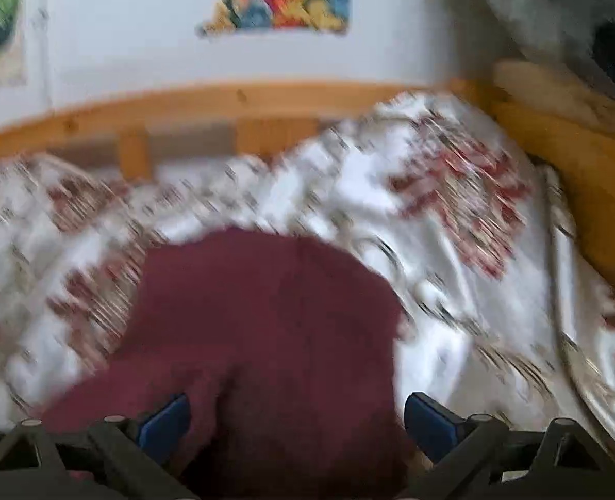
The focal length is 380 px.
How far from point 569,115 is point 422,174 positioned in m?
0.214

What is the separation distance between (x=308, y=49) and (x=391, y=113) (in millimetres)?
217

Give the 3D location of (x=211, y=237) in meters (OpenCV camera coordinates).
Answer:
(-0.083, -0.012, 0.324)

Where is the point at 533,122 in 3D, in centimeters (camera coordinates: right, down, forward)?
(27.3, -16.6, 39.2)

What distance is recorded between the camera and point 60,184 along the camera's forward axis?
0.499m

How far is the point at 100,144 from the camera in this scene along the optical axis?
1.760ft

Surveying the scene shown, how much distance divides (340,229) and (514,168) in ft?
0.648

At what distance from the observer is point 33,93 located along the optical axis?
0.526m

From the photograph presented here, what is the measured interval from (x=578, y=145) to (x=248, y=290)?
1.149ft

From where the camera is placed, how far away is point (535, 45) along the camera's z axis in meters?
0.316

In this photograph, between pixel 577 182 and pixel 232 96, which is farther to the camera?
pixel 232 96

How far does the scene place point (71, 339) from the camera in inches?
11.92

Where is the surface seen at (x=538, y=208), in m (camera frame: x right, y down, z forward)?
(0.227, -0.048, 0.327)

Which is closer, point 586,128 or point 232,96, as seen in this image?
point 586,128

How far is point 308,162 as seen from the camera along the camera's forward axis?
0.446 metres

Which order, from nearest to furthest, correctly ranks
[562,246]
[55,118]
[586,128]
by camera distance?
[562,246], [586,128], [55,118]

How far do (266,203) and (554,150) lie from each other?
329 millimetres

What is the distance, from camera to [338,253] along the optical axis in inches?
11.53

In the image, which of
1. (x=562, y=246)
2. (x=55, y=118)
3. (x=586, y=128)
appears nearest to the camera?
(x=562, y=246)

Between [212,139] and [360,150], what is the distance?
0.805 ft

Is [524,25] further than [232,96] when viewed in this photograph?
No

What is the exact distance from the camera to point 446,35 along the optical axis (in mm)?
525

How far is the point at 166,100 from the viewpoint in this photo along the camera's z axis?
1.644 ft
